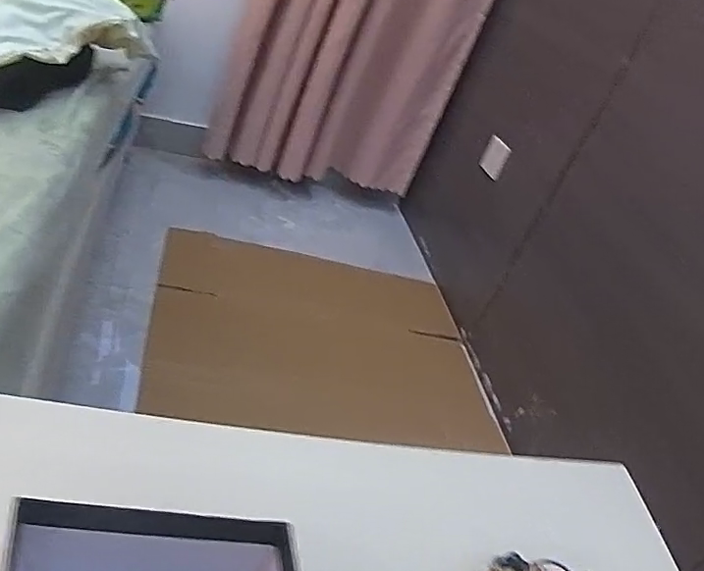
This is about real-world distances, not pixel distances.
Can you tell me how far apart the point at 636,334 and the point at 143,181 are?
1.242 meters

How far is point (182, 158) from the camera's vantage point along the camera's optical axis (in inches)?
67.72

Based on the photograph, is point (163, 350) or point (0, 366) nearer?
point (0, 366)

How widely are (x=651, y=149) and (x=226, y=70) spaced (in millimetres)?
1078

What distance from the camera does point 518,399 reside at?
1137 mm

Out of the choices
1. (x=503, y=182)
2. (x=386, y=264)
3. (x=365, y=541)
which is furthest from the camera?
(x=386, y=264)

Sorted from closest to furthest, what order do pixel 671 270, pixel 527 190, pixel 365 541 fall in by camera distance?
pixel 365 541
pixel 671 270
pixel 527 190

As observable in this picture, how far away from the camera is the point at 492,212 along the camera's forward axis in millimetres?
1386

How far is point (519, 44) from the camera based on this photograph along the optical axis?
1415mm

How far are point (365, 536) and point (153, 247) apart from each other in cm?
111.1

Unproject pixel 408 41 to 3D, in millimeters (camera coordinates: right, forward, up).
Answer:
(150, 1568, 681)

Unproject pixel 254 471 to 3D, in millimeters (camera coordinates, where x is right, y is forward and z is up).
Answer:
(-51, 303, -96)

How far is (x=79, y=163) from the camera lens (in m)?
0.614

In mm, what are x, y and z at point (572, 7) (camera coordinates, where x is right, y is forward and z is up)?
(490, 1227, 668)

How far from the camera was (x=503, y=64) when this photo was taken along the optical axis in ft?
4.863

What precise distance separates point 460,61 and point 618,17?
0.598 meters

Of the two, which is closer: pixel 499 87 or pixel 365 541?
pixel 365 541

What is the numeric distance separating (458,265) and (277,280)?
452 millimetres

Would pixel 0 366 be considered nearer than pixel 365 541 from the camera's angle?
No

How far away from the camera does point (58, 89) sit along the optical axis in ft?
2.226

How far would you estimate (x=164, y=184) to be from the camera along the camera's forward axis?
1.549m

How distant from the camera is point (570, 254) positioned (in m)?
1.090

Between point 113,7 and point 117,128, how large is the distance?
0.260m
